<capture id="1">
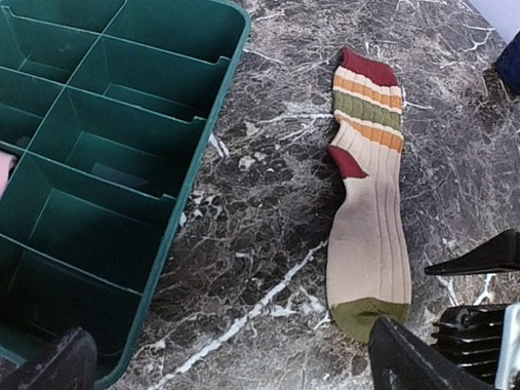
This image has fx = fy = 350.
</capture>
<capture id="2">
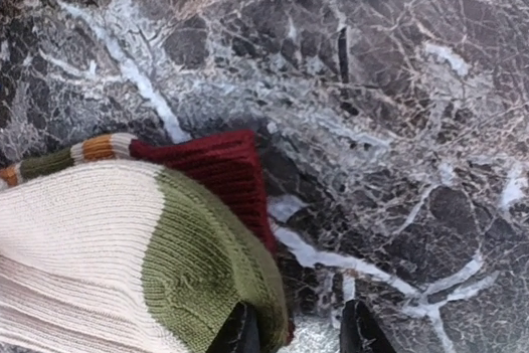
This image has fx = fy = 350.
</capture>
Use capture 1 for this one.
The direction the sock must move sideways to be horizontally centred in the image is left.
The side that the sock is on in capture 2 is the left.
